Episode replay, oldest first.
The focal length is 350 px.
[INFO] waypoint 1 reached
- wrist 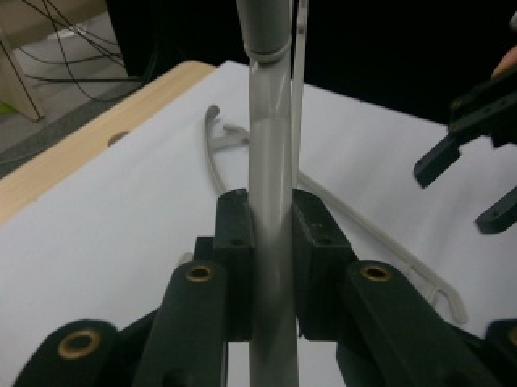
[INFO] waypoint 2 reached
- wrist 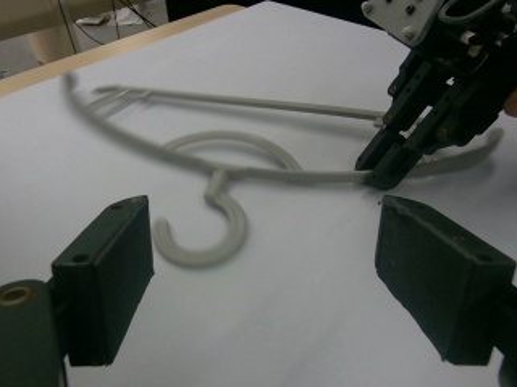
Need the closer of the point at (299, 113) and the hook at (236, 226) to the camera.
The hook at (236, 226)

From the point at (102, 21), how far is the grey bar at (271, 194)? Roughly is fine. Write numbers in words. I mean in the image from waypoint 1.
Two hundred twenty-eight centimetres

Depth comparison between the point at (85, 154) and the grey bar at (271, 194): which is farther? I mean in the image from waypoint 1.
The point at (85, 154)

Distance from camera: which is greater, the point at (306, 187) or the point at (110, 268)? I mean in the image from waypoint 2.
The point at (306, 187)

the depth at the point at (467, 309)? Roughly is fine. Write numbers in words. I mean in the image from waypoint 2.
Seven centimetres

